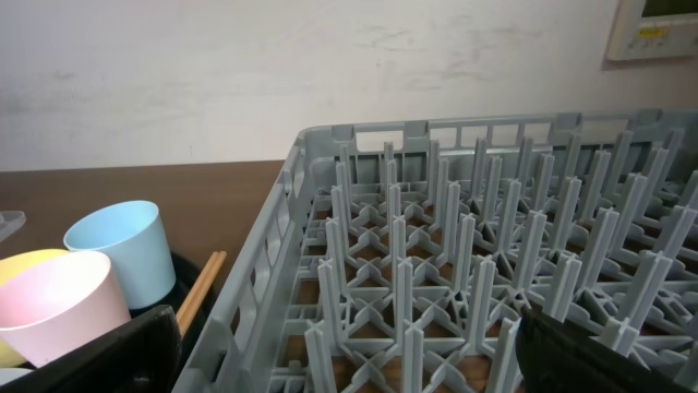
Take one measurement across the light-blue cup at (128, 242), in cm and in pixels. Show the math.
True span ~ 10.2 cm
Edge pixels: (96, 211), (172, 286)
Span in the image = sqrt((172 - 96)**2 + (286 - 211)**2) = 107 px
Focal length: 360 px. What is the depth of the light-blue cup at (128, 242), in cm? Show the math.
Distance from the camera = focal length * true span / span in the image = 360 * 10.2 / 107 = 34.3 cm
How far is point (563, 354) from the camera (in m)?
0.07
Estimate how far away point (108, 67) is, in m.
0.60
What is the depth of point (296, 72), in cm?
57.8
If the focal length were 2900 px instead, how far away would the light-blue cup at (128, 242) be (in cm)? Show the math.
Distance from the camera = focal length * true span / span in the image = 2900 * 10.2 / 107 = 276.4 cm
